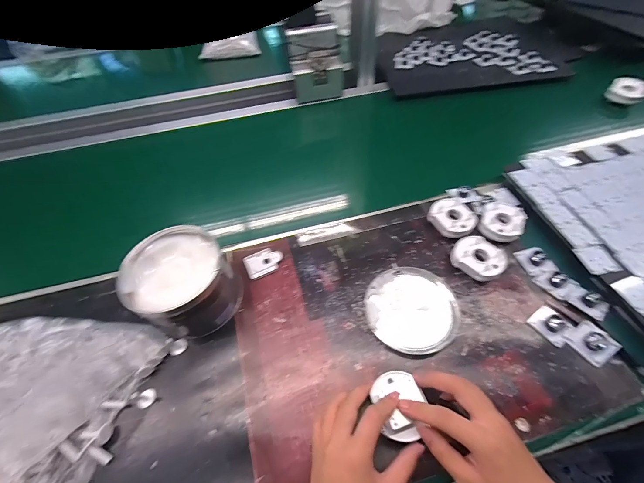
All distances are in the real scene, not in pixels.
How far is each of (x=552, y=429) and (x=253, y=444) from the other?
1.153 ft

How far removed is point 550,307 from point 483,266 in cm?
10.8

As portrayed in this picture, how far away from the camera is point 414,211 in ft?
1.777

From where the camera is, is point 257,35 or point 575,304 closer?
point 575,304

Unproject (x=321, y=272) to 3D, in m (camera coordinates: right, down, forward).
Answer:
(-0.001, 0.050, 0.476)

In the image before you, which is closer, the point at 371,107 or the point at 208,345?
the point at 208,345

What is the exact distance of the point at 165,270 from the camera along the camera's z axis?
412mm

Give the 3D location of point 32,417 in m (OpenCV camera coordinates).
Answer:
(-0.322, 0.196, 0.326)

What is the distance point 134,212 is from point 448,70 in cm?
142.5

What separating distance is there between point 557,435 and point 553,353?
9.6cm

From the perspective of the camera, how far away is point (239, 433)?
1.167ft

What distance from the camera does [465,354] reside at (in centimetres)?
39.3

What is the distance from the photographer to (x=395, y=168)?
946mm

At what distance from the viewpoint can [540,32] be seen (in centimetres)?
99.3

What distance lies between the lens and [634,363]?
0.371 meters

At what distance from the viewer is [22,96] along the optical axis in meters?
1.273

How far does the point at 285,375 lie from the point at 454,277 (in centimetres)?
29.1

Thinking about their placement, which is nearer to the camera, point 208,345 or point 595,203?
point 208,345

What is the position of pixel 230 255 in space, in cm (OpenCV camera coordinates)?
(-15.9, 2.4, 50.5)

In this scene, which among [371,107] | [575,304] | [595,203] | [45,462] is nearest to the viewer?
[45,462]

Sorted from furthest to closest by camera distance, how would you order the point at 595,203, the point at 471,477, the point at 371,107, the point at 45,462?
1. the point at 371,107
2. the point at 595,203
3. the point at 45,462
4. the point at 471,477

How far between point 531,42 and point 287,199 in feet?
3.332

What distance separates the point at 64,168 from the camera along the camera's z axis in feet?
4.024
